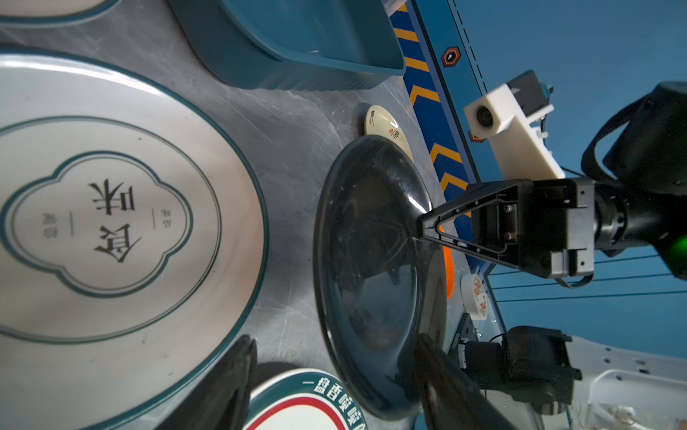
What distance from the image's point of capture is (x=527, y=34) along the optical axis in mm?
528

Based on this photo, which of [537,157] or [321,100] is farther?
[321,100]

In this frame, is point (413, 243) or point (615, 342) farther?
point (615, 342)

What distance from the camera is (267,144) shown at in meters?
0.242

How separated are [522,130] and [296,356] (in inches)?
9.98

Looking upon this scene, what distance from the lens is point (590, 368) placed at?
30.6cm

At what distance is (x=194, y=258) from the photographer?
0.168 m

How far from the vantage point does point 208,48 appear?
193 mm

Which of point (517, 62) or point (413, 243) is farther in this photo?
point (517, 62)

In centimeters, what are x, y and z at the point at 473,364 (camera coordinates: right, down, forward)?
(22.5, 23.3, 39.0)

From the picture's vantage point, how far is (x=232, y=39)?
179mm

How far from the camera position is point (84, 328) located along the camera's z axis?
12.3 cm

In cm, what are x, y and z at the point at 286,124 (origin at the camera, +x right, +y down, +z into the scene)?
(-5.4, -8.9, 26.7)

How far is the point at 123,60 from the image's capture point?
0.556ft

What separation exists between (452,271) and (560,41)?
50.4 centimetres

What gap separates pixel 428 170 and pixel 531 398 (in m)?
0.416

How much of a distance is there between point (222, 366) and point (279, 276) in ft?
0.469

